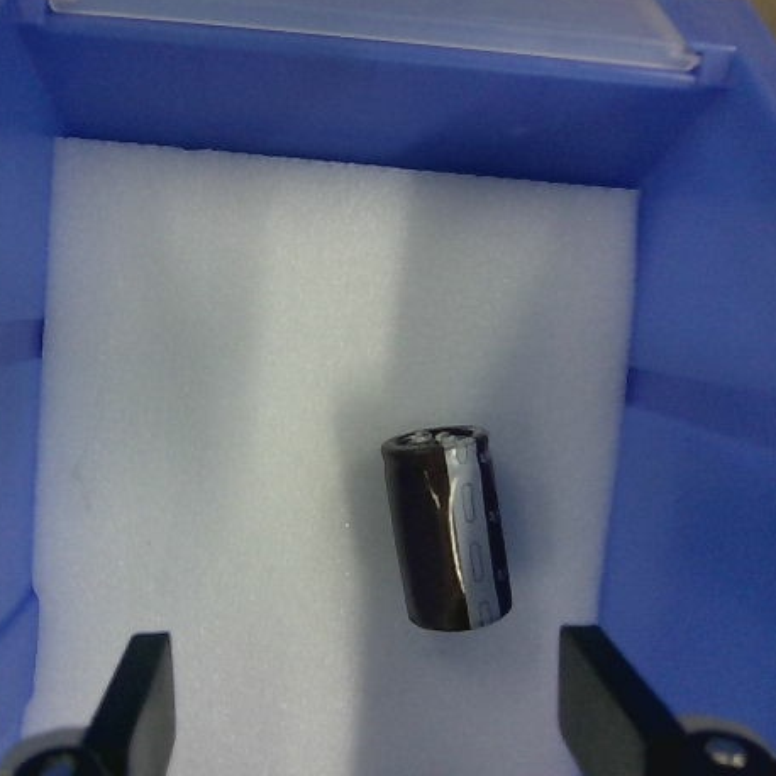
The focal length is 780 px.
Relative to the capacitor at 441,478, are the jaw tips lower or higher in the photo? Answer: lower
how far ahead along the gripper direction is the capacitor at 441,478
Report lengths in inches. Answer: ~2.8 in
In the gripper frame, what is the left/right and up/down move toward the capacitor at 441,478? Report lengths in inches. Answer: right 1.1 in / up 0.8 in
